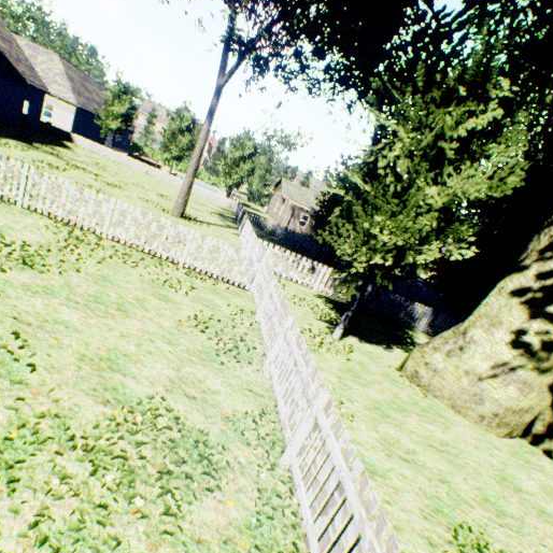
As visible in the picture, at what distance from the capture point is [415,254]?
8.90m

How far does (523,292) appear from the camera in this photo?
9.29 metres

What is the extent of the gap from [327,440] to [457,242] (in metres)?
7.19

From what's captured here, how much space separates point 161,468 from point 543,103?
128 feet

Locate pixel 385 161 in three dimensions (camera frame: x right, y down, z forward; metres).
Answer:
(2.71, -2.84, 9.11)

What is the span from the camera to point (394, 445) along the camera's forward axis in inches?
252

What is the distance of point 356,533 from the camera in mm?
2962

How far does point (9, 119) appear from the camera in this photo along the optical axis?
91.0ft

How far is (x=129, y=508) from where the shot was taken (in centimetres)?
316

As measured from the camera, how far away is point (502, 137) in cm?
891

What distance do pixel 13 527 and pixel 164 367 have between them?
10.2 ft

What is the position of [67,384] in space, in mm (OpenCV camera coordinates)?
(-2793, 1445, 4312)

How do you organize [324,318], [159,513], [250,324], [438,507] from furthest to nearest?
[324,318] → [250,324] → [438,507] → [159,513]

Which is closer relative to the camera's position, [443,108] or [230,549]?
[230,549]

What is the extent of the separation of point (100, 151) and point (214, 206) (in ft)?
43.7

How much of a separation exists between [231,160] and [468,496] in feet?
126

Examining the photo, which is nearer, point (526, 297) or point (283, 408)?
point (283, 408)

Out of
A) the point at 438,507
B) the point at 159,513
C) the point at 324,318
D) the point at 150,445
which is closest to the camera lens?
the point at 159,513

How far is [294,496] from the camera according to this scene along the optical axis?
4.21 m

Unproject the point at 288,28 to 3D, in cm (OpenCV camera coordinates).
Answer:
(45, -1040, 1549)

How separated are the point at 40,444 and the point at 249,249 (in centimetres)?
1339

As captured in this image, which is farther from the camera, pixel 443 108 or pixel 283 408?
pixel 443 108

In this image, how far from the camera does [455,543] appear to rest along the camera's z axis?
4.67 metres
